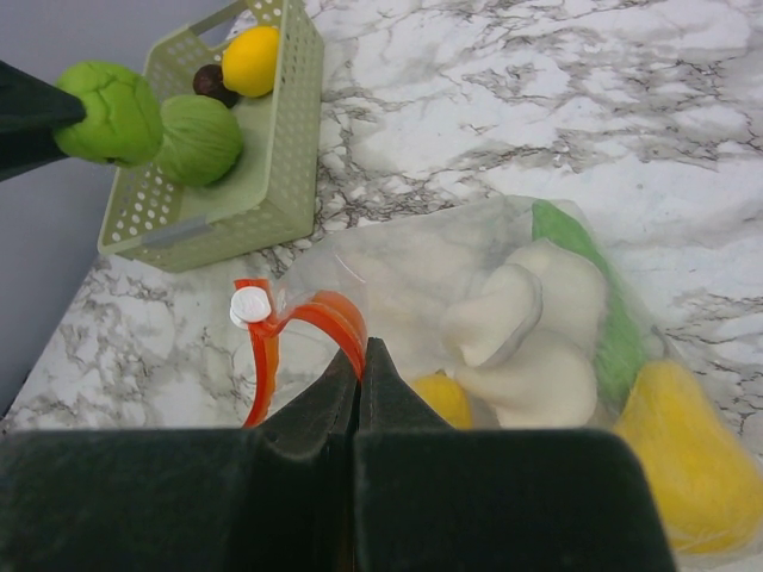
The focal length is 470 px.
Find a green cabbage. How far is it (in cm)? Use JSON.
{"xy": [203, 143], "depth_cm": 48.0}
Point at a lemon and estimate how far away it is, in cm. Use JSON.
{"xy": [250, 58], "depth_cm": 51.5}
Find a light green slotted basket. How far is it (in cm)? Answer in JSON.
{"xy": [173, 227], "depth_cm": 41.6}
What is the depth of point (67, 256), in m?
0.623
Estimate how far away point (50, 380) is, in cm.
55.5
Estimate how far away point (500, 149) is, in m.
0.394
